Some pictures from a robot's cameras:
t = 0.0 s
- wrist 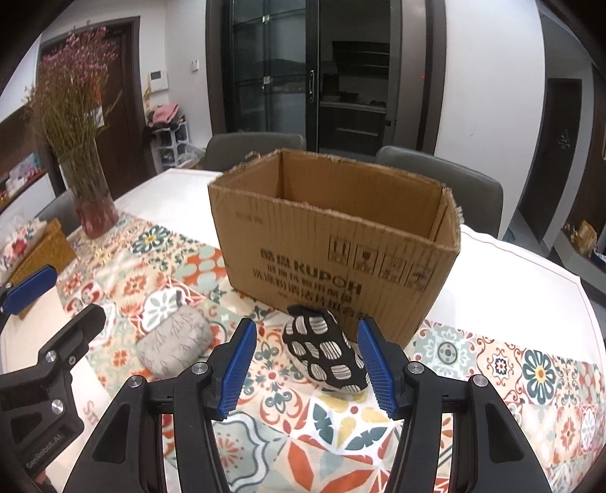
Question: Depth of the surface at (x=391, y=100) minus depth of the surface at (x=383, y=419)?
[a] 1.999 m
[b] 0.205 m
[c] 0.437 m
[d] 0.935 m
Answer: d

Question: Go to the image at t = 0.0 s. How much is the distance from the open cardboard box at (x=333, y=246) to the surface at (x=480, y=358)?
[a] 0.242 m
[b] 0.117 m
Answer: a

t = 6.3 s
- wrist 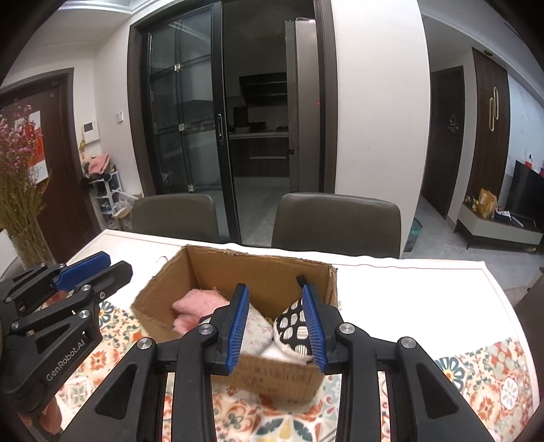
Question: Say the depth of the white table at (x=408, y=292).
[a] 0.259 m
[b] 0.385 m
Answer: b

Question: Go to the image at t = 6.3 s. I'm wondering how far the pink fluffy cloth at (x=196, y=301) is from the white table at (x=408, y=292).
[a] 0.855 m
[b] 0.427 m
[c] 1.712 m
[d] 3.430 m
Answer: b

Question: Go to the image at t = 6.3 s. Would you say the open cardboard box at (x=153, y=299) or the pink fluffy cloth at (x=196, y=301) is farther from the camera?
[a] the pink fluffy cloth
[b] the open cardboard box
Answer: a

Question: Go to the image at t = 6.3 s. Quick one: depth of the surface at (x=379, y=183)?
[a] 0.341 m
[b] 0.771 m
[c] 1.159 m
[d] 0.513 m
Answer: c

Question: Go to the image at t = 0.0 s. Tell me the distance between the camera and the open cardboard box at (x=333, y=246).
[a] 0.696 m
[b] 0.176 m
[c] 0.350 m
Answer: b

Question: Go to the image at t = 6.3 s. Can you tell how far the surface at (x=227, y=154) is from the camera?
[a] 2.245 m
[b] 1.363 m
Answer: b

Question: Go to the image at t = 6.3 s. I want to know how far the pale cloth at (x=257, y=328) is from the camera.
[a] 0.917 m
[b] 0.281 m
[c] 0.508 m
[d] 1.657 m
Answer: b

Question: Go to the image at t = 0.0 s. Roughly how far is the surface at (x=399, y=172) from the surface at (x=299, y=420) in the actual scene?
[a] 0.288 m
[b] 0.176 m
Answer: a

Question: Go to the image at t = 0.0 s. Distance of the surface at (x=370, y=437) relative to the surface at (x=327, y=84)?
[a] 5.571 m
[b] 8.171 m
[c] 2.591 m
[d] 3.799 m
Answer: d

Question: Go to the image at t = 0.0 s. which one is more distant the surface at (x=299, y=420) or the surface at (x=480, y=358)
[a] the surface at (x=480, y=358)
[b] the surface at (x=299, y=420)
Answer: a

